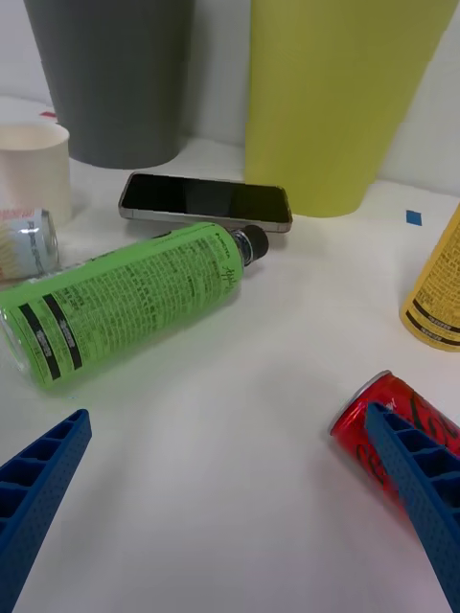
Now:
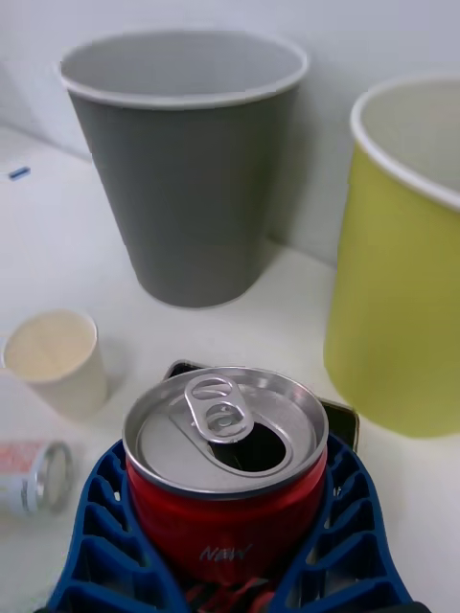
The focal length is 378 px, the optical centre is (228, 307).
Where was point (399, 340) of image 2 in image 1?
[302, 106]
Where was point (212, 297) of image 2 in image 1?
[145, 158]
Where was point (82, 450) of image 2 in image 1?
[62, 245]
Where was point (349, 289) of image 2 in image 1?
[263, 87]
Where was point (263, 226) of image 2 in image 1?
[181, 90]
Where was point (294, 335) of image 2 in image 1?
hidden
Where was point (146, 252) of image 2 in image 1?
[85, 105]
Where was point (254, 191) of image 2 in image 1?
[176, 42]
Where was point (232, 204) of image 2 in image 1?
[161, 50]
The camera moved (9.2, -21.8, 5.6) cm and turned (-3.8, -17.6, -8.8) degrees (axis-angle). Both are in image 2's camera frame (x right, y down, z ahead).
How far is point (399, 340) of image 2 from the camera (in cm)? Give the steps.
Same point in image 1: (302, 106)
Lens distortion: small
Without the rotation = (302, 106) rotated by (3.8, 17.6, 8.8) degrees = (480, 68)
Parallax in y = 68 − 340 = -272 px
Pixels from centre = 68 − 307 = -239 px
Depth = (focal length × move down − pixels from centre × move ahead) ÷ parallax = (378 × (-21.8) − (-239) × 5.6) ÷ (-272) = (-8240.4 − (-1338.4)) ÷ (-272) = -6902 ÷ (-272) = 25.4 cm
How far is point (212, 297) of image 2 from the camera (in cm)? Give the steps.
Same point in image 1: (145, 158)
Lens distortion: small
Without the rotation = (145, 158) rotated by (3.8, 17.6, 8.8) degrees = (288, 128)
Parallax in y = 128 − 297 = -169 px
Pixels from centre = 128 − 307 = -179 px
Depth = (focal length × move down − pixels from centre × move ahead) ÷ parallax = (378 × (-21.8) − (-179) × 5.6) ÷ (-169) = (-8240.4 − (-1002.4)) ÷ (-169) = -7238 ÷ (-169) = 42.8 cm
